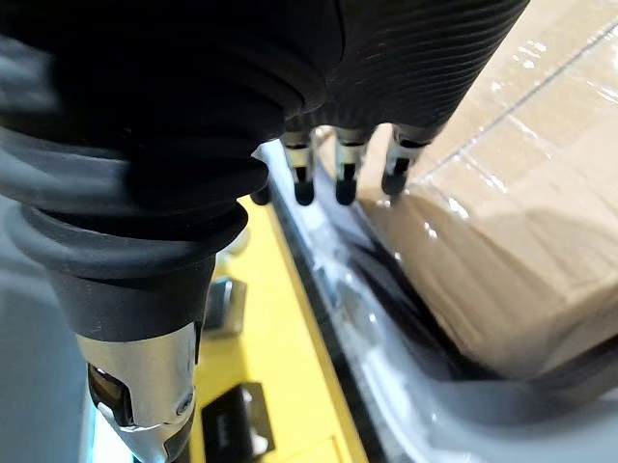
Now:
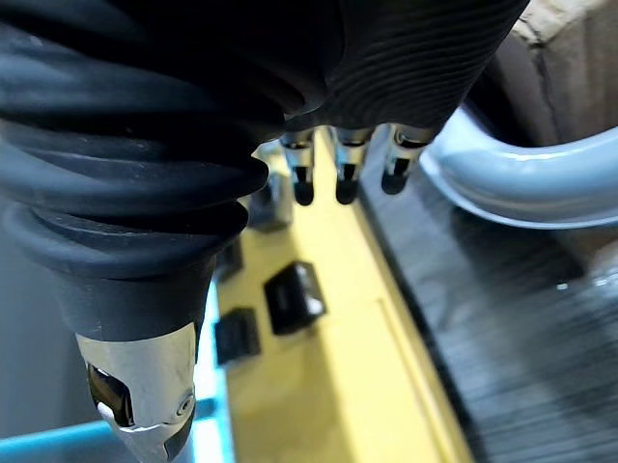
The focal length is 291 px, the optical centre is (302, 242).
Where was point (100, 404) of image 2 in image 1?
on the gripper
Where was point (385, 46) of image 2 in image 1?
on the gripper
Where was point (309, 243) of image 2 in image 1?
[257, 362]
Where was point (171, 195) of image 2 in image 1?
on the gripper
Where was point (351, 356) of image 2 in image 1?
out of view
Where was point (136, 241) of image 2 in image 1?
on the gripper
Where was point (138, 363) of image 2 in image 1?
on the gripper
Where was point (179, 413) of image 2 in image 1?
on the gripper
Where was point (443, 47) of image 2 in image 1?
on the gripper
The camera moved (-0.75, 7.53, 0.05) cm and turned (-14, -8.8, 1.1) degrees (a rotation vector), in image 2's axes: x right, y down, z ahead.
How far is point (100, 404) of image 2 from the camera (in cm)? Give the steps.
Same point in image 1: it moves with the camera, so can't triangulate
Estimated depth ~ 6.9 cm
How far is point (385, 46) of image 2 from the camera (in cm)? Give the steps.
Same point in image 1: it moves with the camera, so can't triangulate
Estimated depth ~ 6.3 cm
